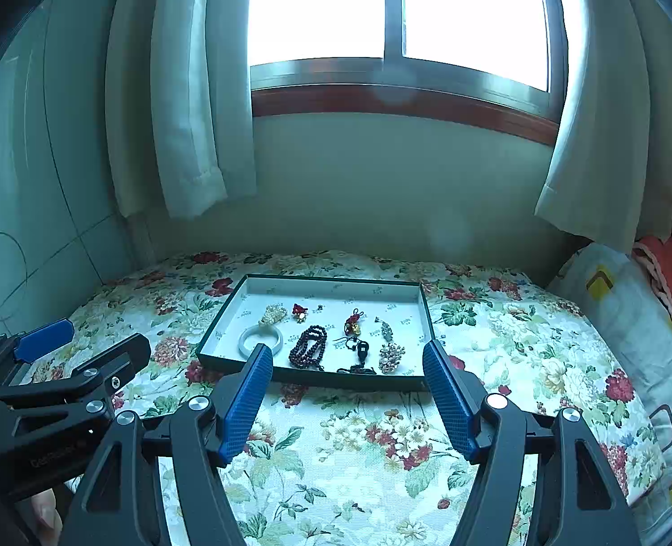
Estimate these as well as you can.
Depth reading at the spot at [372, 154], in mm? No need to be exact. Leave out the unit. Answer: 609
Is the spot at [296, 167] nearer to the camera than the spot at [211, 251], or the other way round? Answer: spot at [296, 167]
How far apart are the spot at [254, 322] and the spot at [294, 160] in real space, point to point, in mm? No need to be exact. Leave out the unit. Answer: 405
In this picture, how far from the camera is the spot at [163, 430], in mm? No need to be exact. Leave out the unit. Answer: 64
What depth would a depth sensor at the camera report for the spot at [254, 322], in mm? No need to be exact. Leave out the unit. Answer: 450
